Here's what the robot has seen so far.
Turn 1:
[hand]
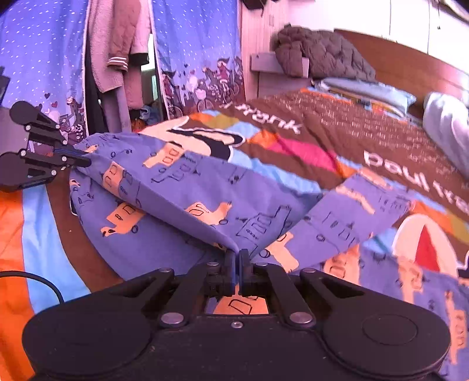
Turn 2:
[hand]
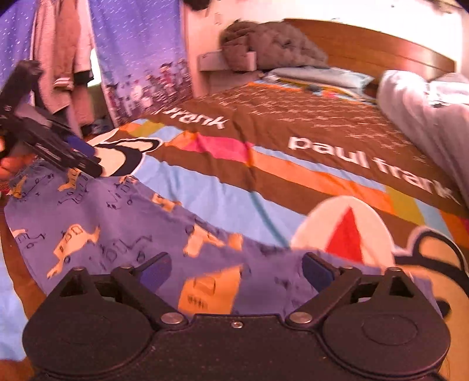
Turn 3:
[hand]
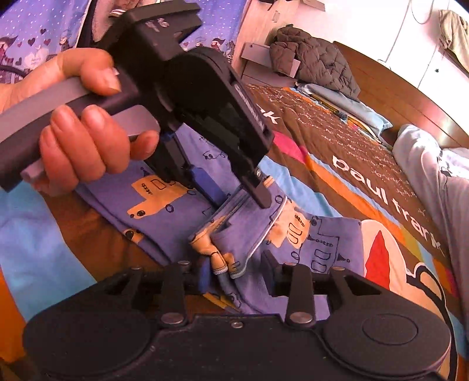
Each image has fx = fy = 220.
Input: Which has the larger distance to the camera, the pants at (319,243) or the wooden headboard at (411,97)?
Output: The wooden headboard.
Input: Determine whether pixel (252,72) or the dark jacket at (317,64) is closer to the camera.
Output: The dark jacket at (317,64).
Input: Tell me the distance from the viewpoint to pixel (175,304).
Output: Around 6.2 cm.
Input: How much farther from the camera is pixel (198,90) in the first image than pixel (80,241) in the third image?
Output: 82.2 cm.
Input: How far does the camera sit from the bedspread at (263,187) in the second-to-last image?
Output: Around 30.5 cm.
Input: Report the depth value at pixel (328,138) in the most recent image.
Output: Around 61.1 cm.
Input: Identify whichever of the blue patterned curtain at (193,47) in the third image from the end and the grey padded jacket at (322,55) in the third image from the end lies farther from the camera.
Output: The grey padded jacket.
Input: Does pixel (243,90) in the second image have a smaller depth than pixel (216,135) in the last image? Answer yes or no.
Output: No.
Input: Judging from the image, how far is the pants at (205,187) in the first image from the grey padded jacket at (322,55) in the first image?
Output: Around 127.9 cm.
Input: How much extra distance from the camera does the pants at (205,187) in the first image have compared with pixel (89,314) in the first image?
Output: Around 21.6 cm.
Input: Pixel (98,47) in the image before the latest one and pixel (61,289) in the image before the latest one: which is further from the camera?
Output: Pixel (98,47) in the image before the latest one.
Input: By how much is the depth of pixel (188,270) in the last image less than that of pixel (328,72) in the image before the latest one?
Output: 101.9 cm.
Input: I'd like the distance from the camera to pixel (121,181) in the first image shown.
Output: Around 22.0 cm.
